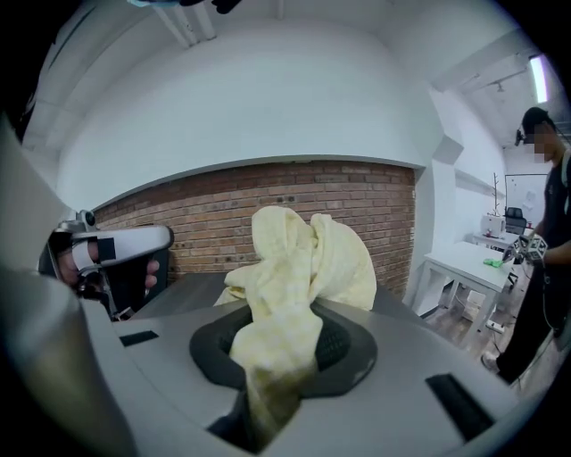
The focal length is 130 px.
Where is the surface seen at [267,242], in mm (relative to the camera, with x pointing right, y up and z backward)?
(-16, -10, -108)

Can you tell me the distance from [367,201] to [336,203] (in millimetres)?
231

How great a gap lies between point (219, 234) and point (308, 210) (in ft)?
1.927

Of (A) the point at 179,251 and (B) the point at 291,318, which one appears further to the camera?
(A) the point at 179,251

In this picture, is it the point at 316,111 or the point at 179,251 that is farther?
the point at 179,251

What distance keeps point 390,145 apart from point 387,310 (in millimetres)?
930

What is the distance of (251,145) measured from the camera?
62.4cm

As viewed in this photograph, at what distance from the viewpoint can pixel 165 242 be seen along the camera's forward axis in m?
0.114

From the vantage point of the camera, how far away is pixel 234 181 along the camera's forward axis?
768 millimetres

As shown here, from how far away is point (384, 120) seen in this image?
62.5 cm

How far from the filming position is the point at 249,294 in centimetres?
9.0

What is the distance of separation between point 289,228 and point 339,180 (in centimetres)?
83.1

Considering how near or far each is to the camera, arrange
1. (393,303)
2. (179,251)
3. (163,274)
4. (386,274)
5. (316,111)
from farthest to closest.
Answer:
1. (386,274)
2. (179,251)
3. (163,274)
4. (316,111)
5. (393,303)

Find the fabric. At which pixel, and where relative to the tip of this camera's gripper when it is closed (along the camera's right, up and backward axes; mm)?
[304,258], offset (20, 32, 9)

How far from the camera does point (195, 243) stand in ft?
2.670

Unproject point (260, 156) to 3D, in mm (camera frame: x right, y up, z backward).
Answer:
(-132, 377, -636)

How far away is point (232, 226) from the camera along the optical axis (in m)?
0.812

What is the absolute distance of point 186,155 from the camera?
1.989ft
